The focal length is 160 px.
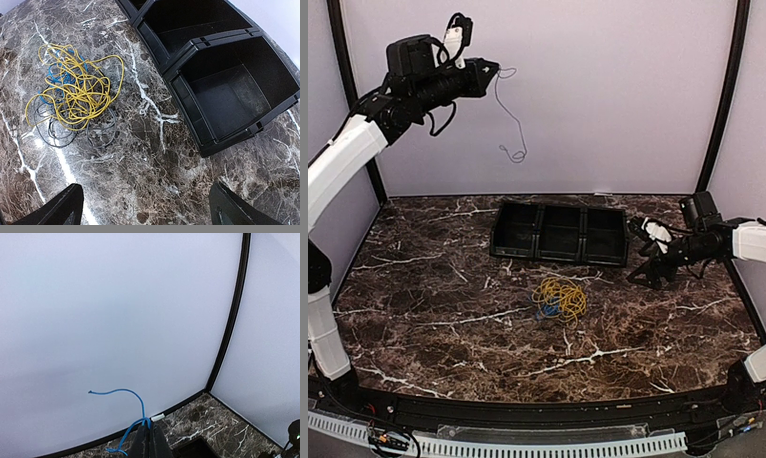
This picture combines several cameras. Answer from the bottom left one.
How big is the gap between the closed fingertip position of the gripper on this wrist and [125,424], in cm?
55.1

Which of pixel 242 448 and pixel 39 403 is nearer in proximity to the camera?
pixel 39 403

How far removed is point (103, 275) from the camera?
31.0 cm

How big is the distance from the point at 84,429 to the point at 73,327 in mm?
356

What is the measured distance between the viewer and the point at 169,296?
1.431 feet

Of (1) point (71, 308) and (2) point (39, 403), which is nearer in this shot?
(1) point (71, 308)

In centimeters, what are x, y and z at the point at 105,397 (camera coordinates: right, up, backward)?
(-12.3, -15.6, -45.9)

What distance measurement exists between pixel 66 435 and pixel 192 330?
57.4cm

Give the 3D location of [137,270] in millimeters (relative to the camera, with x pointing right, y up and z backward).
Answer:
(-19, 177, -348)

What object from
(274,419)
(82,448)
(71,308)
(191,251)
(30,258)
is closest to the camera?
(30,258)

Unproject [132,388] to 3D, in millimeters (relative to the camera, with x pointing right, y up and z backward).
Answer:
(-46, -138, -508)

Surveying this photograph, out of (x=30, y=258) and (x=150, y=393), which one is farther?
(x=150, y=393)

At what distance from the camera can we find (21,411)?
310 mm

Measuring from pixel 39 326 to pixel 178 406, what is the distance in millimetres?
668

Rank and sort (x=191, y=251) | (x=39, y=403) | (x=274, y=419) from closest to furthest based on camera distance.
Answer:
(x=39, y=403), (x=191, y=251), (x=274, y=419)

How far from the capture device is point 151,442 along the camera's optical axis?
0.072m

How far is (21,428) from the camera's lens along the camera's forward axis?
32.3 centimetres

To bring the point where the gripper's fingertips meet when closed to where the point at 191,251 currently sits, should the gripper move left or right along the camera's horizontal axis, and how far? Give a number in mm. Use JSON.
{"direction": "right", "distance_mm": 133}

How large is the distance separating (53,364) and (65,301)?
148 millimetres

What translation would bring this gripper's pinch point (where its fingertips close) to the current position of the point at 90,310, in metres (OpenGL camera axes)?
(-0.123, 0.130, -0.236)

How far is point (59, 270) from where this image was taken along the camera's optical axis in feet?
0.833

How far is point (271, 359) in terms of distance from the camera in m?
0.555

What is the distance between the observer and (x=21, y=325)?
251mm

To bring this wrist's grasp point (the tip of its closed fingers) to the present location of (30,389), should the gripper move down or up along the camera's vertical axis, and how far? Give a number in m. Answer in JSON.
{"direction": "down", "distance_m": 0.050}

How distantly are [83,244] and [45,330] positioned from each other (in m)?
0.188

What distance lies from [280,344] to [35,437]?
96.6cm

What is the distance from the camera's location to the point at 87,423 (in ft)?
1.516
